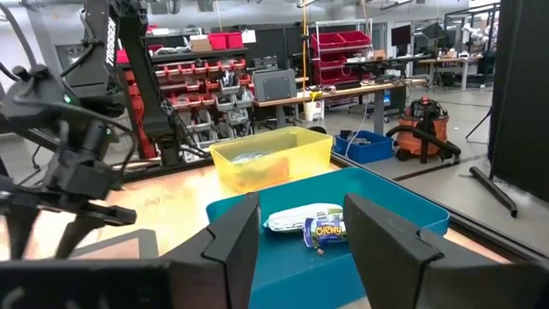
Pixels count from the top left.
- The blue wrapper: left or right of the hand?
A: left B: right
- B
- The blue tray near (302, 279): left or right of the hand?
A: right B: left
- A
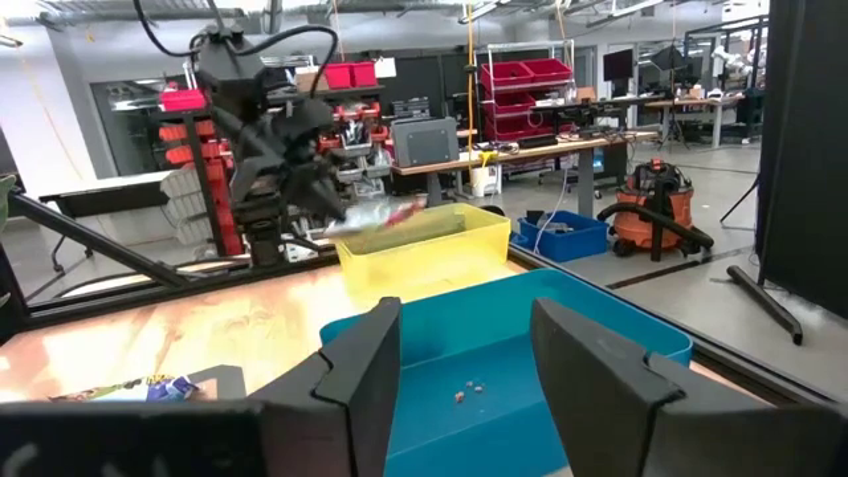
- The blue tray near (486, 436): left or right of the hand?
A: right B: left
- A
